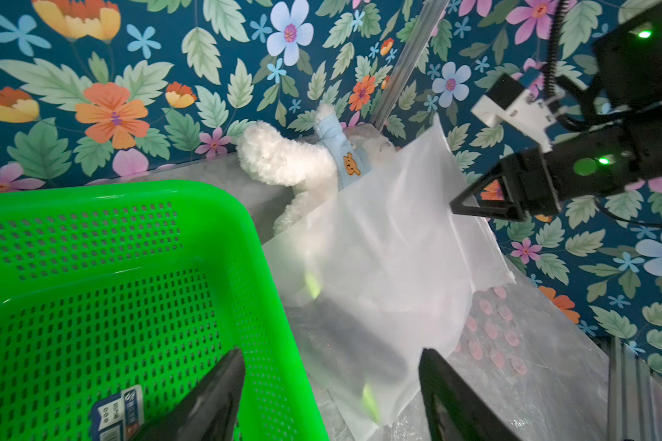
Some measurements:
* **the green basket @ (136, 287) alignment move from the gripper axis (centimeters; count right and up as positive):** (-22.4, -9.8)
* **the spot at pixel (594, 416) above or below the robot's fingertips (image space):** below
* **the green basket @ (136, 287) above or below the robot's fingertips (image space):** above
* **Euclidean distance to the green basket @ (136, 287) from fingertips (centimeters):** 28.9
